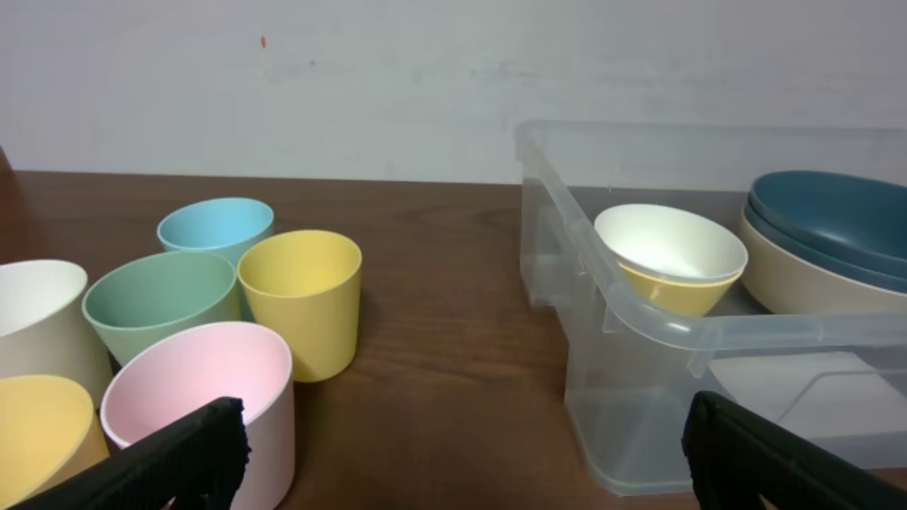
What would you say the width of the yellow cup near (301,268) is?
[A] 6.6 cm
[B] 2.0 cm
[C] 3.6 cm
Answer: [A] 6.6 cm
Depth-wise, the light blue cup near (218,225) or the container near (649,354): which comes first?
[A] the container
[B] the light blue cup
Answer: [A] the container
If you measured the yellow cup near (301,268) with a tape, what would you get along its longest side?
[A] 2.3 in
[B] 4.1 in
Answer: [B] 4.1 in
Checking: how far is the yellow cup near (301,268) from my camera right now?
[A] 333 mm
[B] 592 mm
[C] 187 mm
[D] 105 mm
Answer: [A] 333 mm
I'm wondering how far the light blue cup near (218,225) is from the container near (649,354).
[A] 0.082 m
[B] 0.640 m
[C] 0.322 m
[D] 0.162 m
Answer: [C] 0.322 m
